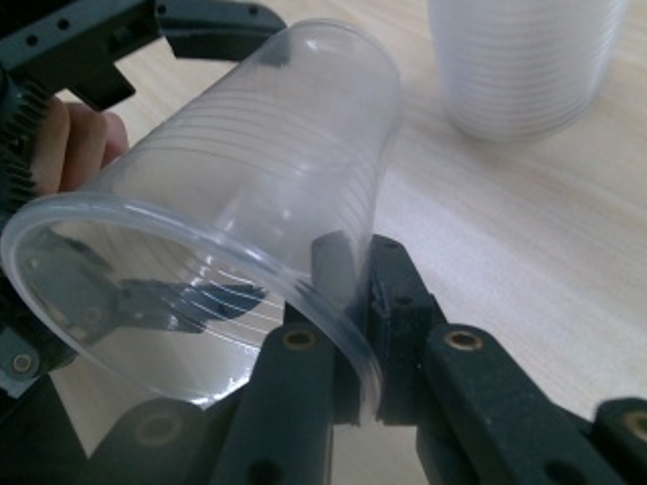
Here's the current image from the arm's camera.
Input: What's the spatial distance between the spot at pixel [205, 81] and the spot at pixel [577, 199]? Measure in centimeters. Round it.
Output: 23
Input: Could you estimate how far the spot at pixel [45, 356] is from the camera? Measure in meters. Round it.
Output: 0.11
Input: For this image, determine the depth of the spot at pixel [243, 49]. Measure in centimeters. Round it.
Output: 14
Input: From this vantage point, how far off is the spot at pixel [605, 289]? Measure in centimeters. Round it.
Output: 16
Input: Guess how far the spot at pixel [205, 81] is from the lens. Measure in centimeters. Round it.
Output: 28
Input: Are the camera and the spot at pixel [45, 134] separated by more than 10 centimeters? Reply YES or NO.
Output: YES
